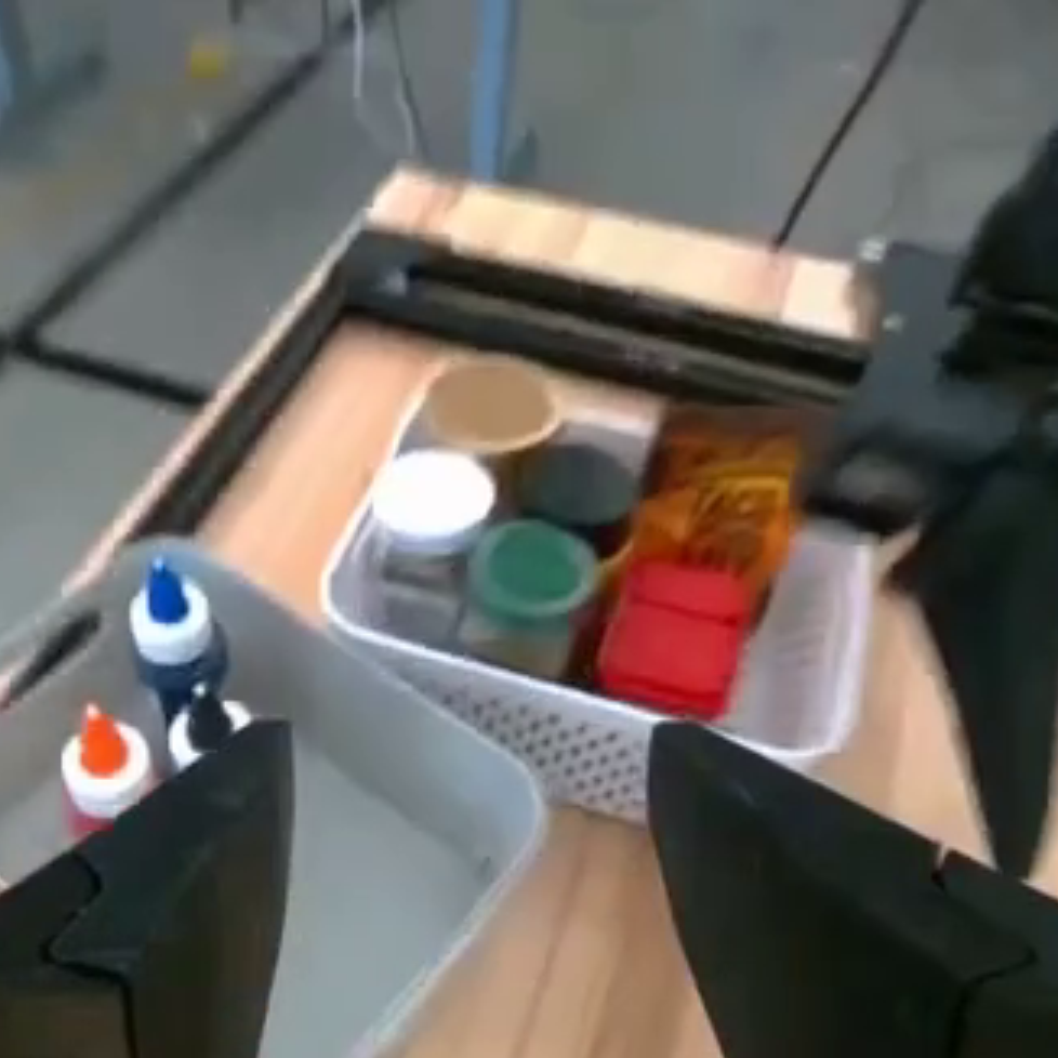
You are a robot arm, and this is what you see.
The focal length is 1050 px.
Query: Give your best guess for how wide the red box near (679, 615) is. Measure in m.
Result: 0.045 m
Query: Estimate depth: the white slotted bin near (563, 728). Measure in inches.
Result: 15.1 in
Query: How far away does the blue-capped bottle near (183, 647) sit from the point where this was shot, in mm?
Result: 364 mm
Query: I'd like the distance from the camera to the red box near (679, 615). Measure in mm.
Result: 385 mm
